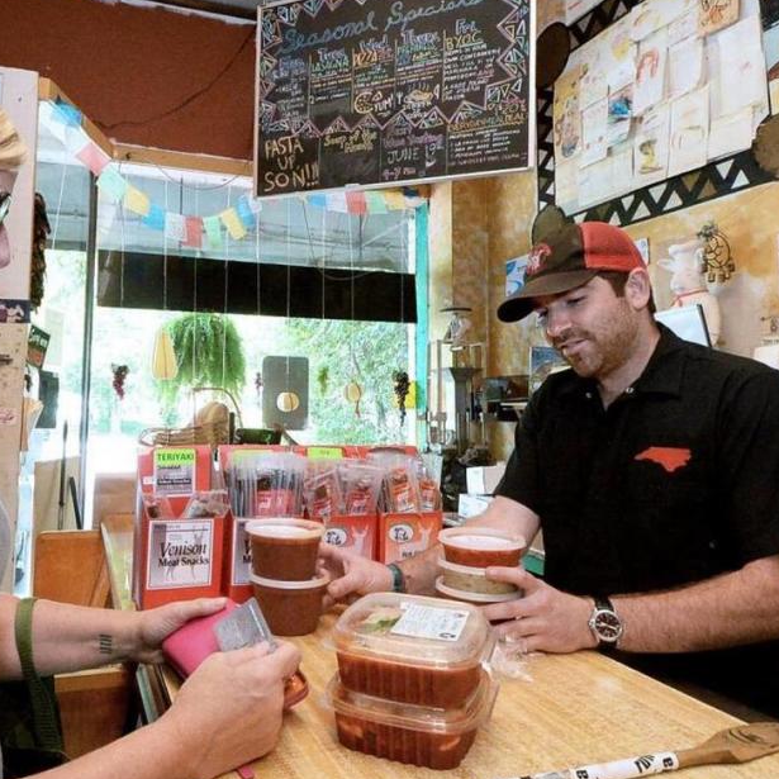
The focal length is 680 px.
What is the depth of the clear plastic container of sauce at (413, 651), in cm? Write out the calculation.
Edge pixels: (333, 642), (493, 642)
True size ≈ 20.7 cm
Apparent size = 493 - 333 = 160 px
Distance = focal length × true size / apparent size = 680 × 20.7 / 160 = 88.0 cm
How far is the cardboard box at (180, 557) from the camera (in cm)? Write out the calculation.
Edge pixels: (180, 496), (180, 601)
True size ≈ 21.1 cm
Apparent size = 601 - 496 = 105 px
Distance = focal length × true size / apparent size = 680 × 21.1 / 105 = 136.6 cm
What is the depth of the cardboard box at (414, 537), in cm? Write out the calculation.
Edge pixels: (378, 526), (442, 526)
True size ≈ 14.5 cm
Apparent size = 442 - 378 = 64 px
Distance = focal length × true size / apparent size = 680 × 14.5 / 64 = 154.1 cm
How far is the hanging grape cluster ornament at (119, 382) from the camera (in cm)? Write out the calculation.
Edge pixels: (121, 364), (121, 400)
True size ≈ 21.7 cm
Apparent size = 400 - 364 = 36 px
Distance = focal length × true size / apparent size = 680 × 21.7 / 36 = 409.9 cm
